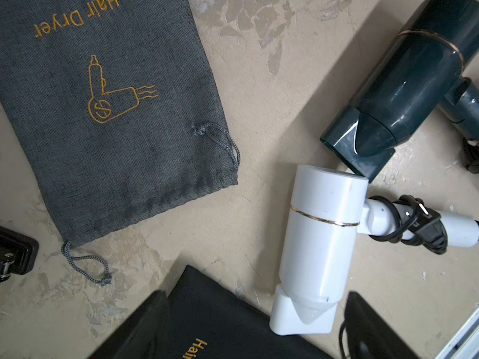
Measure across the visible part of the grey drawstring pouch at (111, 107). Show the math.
Physical size ≈ 20.2 cm
Edges: (22, 146), (208, 65)
Size in pixels = sqrt((208 - 22)^2 + (146 - 65)^2) = 203 px
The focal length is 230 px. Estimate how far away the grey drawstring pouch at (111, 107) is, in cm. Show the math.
Distance from the camera = focal length * physical size / size in pixels = 230 * 20.2 / 203 = 22.9 cm
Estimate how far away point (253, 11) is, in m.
0.242
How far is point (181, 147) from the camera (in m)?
0.248
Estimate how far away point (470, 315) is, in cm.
29.2
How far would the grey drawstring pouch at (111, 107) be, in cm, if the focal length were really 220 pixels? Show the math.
Distance from the camera = focal length * physical size / size in pixels = 220 * 20.2 / 203 = 21.9 cm
